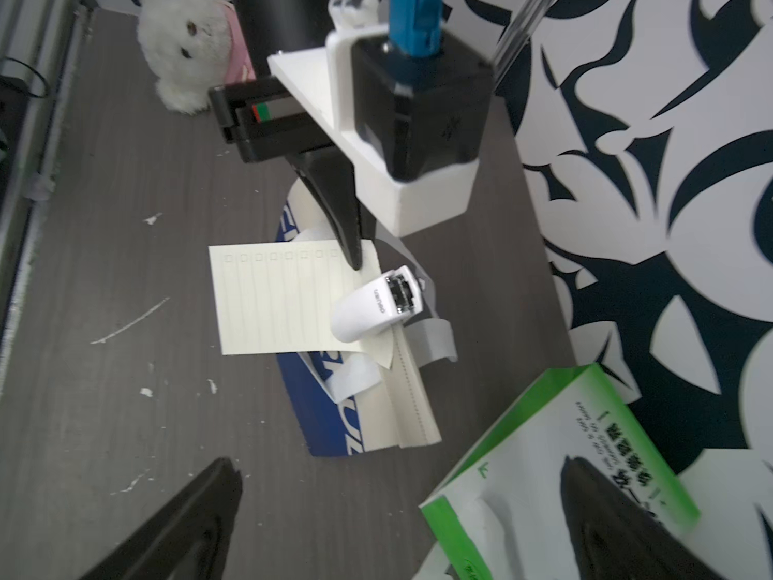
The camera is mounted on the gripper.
is it lined up with the lined cream receipt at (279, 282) within 2 in or not
(yes/no) -> No
